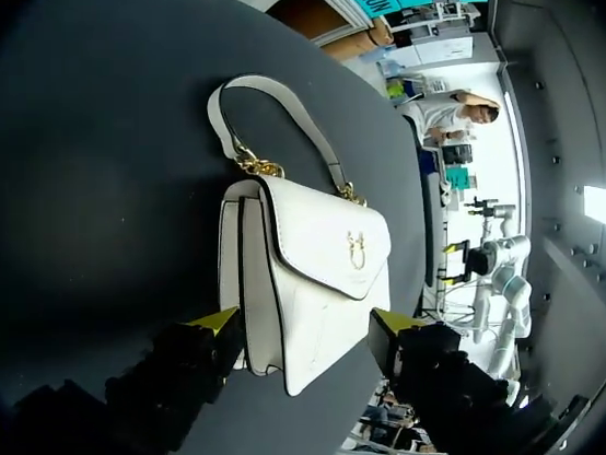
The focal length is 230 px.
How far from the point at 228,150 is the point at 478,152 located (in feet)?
16.751

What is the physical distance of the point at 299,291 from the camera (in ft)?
0.374

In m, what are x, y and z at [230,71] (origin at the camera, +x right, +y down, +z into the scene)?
(-0.063, -0.135, 0.161)

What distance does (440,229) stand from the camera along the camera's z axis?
1632mm

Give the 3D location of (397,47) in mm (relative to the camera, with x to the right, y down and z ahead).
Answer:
(1615, -3117, 2850)

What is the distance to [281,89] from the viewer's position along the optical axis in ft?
0.640

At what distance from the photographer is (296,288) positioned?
0.370ft

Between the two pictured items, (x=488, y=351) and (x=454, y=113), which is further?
(x=488, y=351)

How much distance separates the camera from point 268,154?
19.8 centimetres

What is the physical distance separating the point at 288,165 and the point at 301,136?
1.78 inches

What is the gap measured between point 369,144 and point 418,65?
15.944 ft

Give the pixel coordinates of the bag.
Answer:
(306,266)

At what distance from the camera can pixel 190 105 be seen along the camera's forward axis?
0.136m

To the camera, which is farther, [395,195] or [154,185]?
[395,195]

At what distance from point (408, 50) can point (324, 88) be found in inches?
180.54

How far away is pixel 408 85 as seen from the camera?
11.880 ft

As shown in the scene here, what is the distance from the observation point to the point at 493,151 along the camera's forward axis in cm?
326.2

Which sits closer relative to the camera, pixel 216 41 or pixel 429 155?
pixel 216 41
